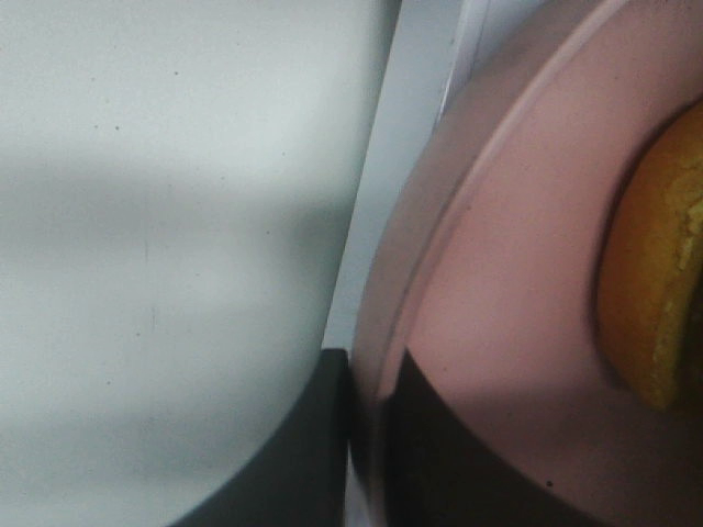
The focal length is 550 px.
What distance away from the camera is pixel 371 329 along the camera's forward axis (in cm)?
9.9

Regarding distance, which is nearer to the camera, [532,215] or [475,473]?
[475,473]

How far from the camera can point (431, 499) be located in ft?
0.220

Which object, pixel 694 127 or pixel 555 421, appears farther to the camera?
pixel 555 421

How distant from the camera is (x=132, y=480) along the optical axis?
0.173 metres

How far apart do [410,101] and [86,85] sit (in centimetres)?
8.0

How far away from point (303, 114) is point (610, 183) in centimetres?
9.0

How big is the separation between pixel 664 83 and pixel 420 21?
5.9 cm

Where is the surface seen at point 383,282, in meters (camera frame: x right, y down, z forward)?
(0.006, 0.007, 0.098)

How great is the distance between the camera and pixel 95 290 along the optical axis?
0.151m

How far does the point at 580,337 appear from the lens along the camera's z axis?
0.478ft

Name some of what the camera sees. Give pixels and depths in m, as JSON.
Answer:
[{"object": "pink plate", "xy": [505, 275], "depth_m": 0.129}, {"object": "burger", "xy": [660, 275], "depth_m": 0.128}]

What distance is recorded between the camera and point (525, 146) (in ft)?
0.383

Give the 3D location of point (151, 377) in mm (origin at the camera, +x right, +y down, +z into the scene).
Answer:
(-61, 40, 167)

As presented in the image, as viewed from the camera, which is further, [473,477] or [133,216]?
[133,216]

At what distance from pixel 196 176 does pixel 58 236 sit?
3.8 cm

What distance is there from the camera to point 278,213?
175 mm

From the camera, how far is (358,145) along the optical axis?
18.5cm
